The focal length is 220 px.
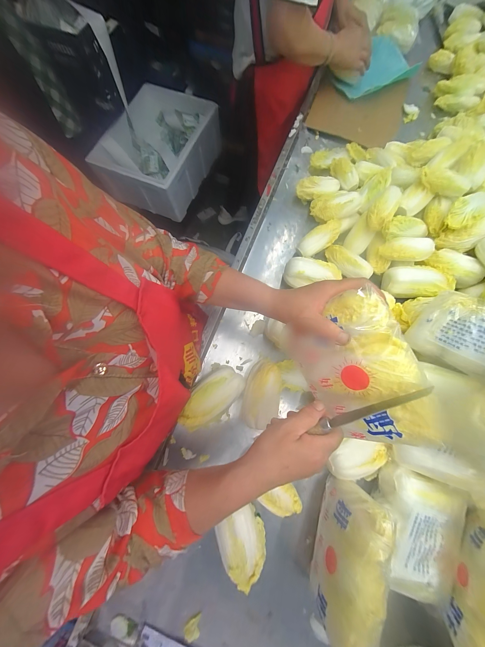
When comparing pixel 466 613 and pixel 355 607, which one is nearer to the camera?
pixel 355 607

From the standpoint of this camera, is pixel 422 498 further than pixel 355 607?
Yes

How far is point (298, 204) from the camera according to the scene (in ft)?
1.987

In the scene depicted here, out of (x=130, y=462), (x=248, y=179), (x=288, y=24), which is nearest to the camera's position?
(x=130, y=462)

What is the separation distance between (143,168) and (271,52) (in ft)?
2.623

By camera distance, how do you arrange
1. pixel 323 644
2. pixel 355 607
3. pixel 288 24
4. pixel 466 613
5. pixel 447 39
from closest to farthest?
1. pixel 355 607
2. pixel 466 613
3. pixel 323 644
4. pixel 288 24
5. pixel 447 39

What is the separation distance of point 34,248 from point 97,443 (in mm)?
164

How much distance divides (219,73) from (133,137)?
50.2 centimetres

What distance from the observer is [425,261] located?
0.508 m

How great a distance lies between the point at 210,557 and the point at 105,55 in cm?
156.7

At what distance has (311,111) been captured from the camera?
25.97 inches

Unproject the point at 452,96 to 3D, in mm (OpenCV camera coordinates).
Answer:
(636, -689, 664)

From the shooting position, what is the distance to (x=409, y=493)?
36.5cm

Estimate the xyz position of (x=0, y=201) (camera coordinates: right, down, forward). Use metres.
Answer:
(-0.155, -0.078, 0.140)

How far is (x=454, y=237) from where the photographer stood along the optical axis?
48.5 cm

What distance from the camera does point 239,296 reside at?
326mm

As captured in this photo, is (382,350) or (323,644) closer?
(382,350)

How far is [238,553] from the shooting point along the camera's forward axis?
35.3 centimetres

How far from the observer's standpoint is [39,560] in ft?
0.521

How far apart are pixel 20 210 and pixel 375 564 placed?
21.56 inches

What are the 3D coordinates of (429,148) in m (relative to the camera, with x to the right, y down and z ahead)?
(0.465, -0.435, 0.544)

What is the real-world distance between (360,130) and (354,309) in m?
0.754

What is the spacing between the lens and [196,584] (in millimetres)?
396
